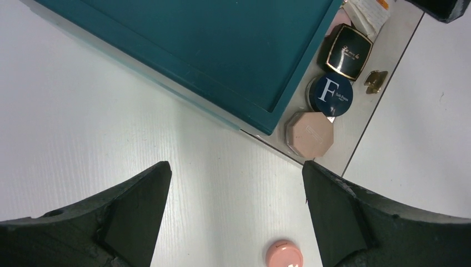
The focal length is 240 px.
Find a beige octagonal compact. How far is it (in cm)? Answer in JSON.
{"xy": [310, 133], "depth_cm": 33.3}
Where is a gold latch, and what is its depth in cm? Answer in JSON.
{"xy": [376, 79], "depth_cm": 33.2}
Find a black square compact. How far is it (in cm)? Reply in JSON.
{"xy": [349, 51], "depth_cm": 34.3}
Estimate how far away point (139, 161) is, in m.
0.322
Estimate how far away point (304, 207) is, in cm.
36.9
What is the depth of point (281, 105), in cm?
18.5
